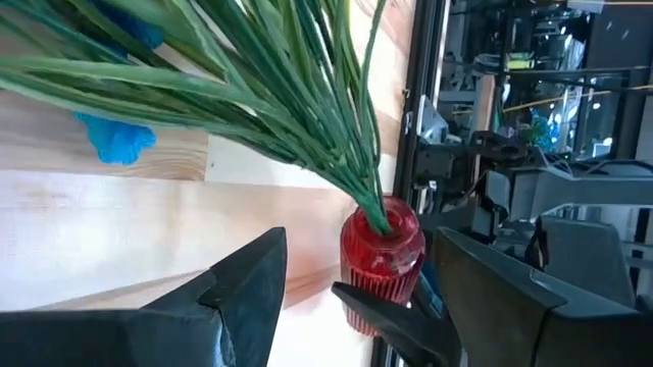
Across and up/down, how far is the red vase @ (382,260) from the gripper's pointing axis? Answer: right 0.7 in; down 1.7 in
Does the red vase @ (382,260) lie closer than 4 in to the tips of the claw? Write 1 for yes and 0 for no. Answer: 1
